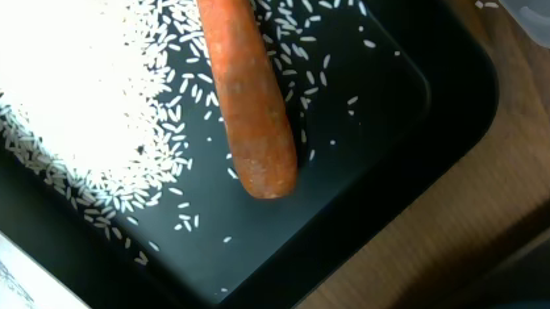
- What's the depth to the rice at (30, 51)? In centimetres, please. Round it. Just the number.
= 19
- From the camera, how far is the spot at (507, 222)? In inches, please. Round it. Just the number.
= 9
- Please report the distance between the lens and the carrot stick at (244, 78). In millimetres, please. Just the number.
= 180
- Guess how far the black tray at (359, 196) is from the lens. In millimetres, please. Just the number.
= 209
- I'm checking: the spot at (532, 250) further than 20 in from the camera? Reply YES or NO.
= NO
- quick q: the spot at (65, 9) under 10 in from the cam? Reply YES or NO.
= YES
